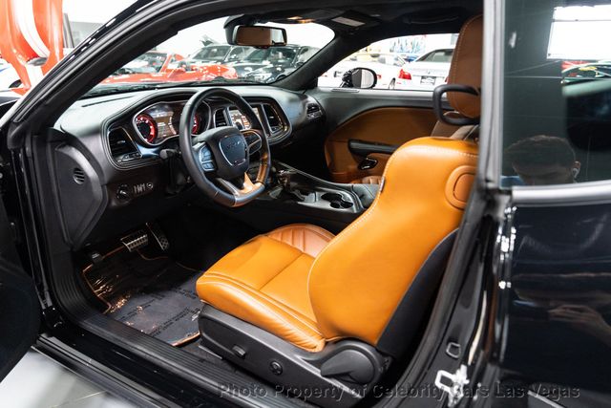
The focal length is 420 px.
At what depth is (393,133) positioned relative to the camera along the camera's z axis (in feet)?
8.77

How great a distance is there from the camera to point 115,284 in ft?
6.62

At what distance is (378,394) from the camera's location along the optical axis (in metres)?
1.12

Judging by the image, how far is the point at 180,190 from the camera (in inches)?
73.4

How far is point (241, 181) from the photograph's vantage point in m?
1.71

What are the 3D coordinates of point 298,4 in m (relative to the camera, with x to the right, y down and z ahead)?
(-0.02, -0.42, 0.88)

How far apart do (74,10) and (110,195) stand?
23.5ft

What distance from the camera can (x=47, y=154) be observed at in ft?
4.50

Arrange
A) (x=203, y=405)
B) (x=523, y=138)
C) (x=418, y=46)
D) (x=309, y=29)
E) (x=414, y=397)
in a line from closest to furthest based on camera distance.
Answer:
(x=523, y=138)
(x=414, y=397)
(x=203, y=405)
(x=309, y=29)
(x=418, y=46)

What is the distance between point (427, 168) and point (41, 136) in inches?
47.5

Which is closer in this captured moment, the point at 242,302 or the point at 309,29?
the point at 242,302

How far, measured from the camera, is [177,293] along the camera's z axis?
2039mm

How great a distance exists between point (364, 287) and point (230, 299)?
1.61ft

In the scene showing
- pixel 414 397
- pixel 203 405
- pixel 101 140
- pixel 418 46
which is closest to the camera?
pixel 414 397

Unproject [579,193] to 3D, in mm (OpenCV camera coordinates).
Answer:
(448, -17, 683)

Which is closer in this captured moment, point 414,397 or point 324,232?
point 414,397

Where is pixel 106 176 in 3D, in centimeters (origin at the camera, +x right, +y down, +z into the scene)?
(-69, -10, 145)

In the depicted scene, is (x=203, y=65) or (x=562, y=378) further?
(x=203, y=65)

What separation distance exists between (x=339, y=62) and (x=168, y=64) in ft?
3.58

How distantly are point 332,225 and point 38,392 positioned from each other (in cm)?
130

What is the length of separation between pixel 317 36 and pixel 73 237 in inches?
73.5

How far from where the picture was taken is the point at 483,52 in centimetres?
72

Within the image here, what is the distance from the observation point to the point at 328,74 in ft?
9.49
